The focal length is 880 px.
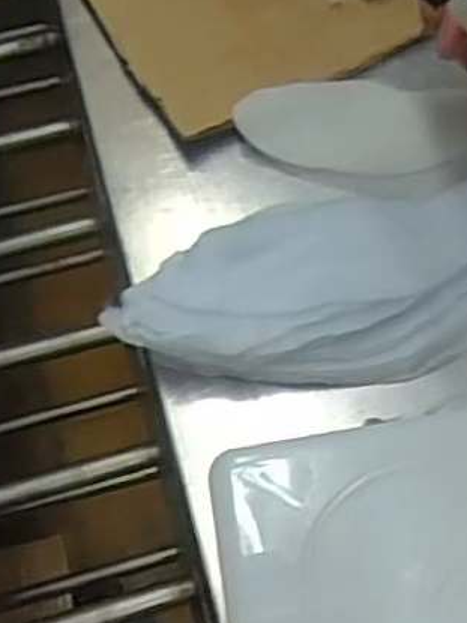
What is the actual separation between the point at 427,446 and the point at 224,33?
282 mm

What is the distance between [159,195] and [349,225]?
9.7cm

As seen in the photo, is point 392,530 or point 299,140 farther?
point 299,140

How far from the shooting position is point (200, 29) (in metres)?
0.46

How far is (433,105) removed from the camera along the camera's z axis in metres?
0.42

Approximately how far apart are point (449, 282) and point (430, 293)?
0.01 m

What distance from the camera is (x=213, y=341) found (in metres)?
0.35

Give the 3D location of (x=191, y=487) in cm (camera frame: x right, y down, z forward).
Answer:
(-1.7, 7.1, 35.6)

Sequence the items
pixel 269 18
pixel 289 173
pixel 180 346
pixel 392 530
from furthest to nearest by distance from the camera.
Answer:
pixel 269 18, pixel 289 173, pixel 180 346, pixel 392 530

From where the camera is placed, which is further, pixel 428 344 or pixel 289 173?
pixel 289 173

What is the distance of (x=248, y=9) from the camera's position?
46.4 centimetres

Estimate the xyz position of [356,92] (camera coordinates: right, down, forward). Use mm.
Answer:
(60, -107, 430)

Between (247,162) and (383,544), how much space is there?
22.5cm

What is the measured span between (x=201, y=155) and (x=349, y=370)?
130mm

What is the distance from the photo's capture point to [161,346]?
0.35m

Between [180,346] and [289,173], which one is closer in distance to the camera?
[180,346]

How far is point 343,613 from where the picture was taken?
9.32 inches

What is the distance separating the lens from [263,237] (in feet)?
1.19

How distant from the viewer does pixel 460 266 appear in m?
0.36

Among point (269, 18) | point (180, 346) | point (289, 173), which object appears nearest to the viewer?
point (180, 346)

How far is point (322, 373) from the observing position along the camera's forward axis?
36.3cm

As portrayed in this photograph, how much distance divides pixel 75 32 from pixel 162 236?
5.15 inches

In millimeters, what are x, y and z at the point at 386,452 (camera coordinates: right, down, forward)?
(44, 40, 251)
